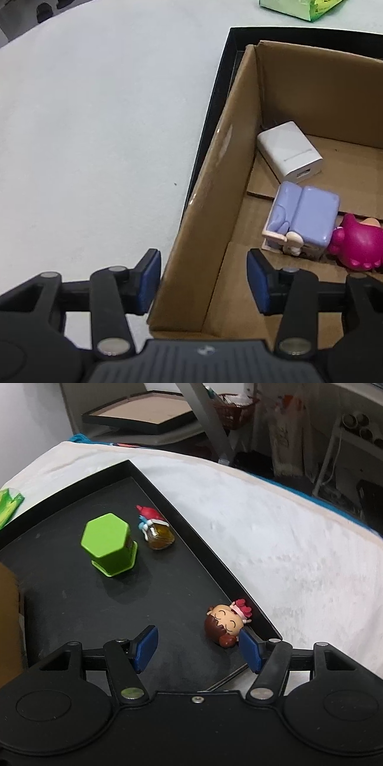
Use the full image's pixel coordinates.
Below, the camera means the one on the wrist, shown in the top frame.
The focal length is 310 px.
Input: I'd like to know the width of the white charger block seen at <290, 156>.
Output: Just about 3.9 cm.
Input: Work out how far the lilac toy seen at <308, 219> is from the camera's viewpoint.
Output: Looks like 19.4 cm.
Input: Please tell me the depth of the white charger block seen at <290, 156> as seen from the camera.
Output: 23.6 cm.
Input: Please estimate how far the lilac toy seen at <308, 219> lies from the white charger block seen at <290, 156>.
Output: roughly 6.1 cm
